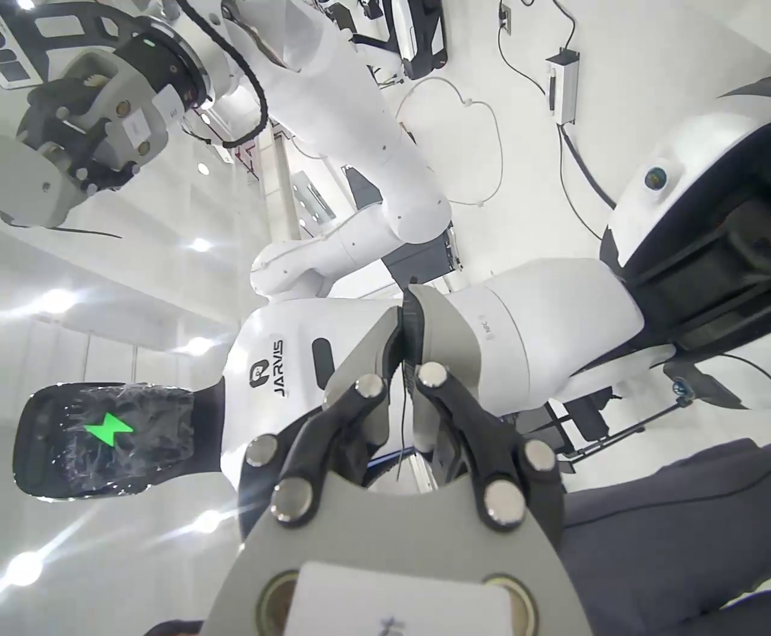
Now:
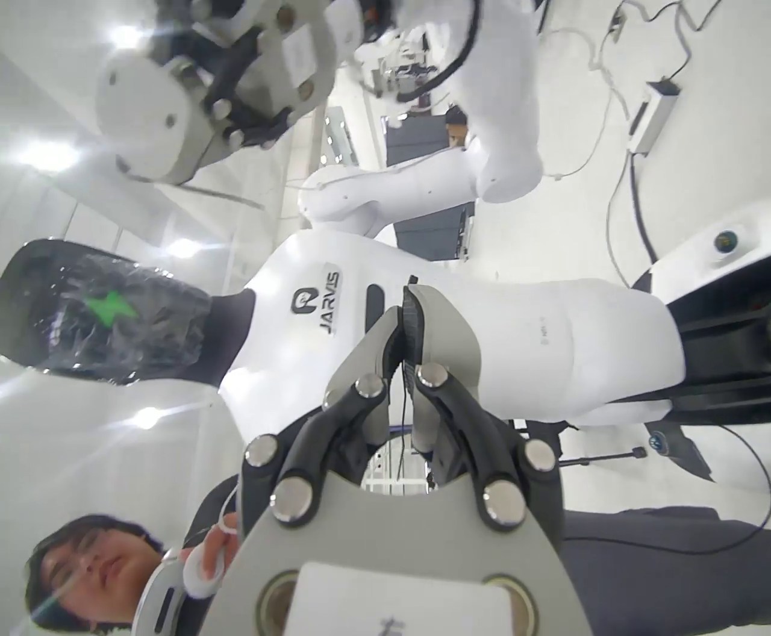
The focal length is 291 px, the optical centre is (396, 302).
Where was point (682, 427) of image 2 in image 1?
[696, 366]
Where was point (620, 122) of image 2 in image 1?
[541, 100]
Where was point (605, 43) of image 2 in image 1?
[500, 38]
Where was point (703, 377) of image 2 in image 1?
[694, 310]
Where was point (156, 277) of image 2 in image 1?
[141, 391]
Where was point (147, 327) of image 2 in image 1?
[142, 436]
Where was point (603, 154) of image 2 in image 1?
[537, 133]
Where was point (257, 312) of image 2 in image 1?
[227, 395]
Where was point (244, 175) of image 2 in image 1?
[233, 261]
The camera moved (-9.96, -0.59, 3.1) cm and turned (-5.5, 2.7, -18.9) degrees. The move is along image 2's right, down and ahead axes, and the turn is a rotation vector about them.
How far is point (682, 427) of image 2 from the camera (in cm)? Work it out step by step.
In image 1: (696, 366)
Lens distortion: too large to triangulate
Depth by eye ≈ 71.9 cm
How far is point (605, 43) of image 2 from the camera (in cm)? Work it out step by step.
In image 1: (500, 38)
Lens distortion: too large to triangulate
Depth by eye ≈ 139.0 cm
